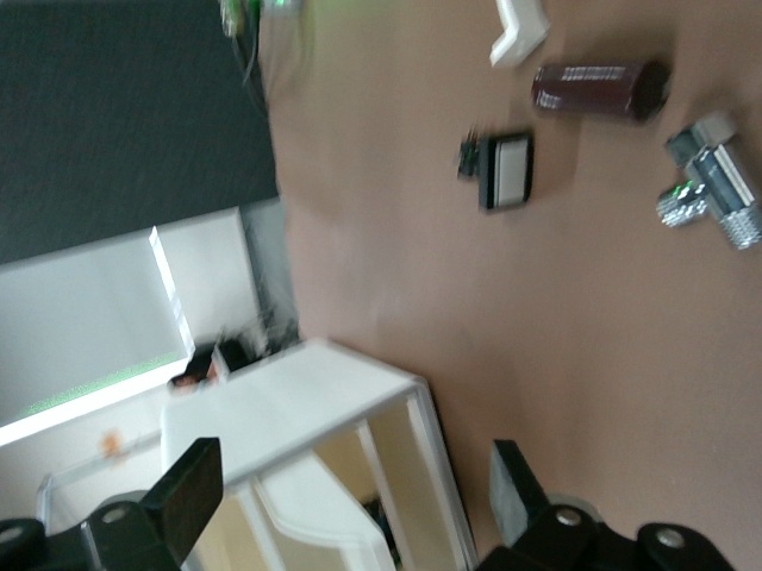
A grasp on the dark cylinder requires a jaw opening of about 1 inch.
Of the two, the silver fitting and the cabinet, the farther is the cabinet.
